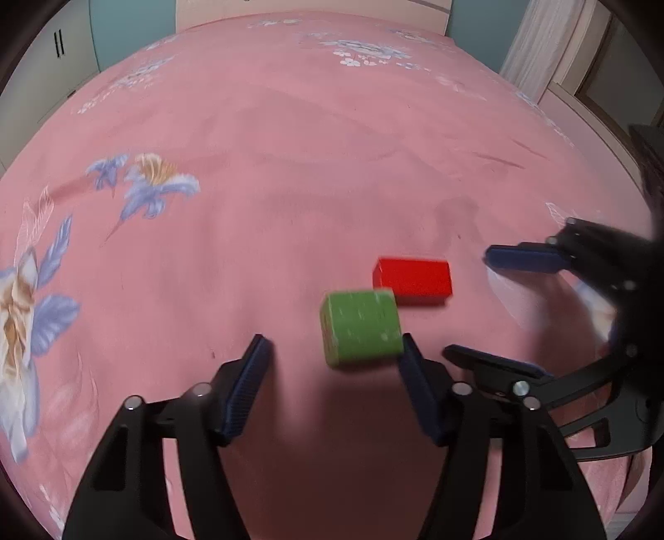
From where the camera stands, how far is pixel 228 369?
0.09 metres

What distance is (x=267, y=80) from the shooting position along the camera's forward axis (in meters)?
0.25

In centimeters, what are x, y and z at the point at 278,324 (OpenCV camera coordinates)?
(-2.7, 2.3, 11.9)

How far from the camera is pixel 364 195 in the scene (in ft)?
0.54

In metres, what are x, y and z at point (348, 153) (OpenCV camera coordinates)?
(0.011, -0.096, 0.184)

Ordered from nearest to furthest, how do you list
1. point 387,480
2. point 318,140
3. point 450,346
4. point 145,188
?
point 387,480 → point 450,346 → point 145,188 → point 318,140

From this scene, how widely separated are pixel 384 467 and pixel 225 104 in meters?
0.33

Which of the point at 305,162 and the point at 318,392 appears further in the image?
the point at 305,162

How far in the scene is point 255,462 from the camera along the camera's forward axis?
87 mm

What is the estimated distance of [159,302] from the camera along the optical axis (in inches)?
4.43

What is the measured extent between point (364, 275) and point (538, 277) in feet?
0.46

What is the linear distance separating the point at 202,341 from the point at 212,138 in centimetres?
16.9

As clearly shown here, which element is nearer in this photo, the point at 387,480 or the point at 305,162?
the point at 387,480

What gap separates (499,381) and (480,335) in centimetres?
4.1

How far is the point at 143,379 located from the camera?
0.09 metres

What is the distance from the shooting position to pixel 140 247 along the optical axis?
0.12 m

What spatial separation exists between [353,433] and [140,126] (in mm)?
343

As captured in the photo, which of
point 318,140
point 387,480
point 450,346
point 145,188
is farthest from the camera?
point 318,140

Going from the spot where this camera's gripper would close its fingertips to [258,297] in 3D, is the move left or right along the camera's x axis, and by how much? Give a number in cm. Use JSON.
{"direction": "left", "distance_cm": 3.8}

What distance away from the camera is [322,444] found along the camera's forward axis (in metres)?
0.10

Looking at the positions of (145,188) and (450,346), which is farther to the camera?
(145,188)

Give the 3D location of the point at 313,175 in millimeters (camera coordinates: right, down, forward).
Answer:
(-14, -70, 167)

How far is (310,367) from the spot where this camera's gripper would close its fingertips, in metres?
0.02

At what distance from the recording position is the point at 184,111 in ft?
0.67

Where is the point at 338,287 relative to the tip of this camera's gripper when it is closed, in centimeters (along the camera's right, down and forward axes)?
(0.2, -2.9, 0.1)

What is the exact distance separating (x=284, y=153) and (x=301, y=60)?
0.31 metres

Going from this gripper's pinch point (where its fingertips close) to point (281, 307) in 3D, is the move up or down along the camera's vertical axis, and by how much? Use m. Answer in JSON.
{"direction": "up", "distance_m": 0.020}
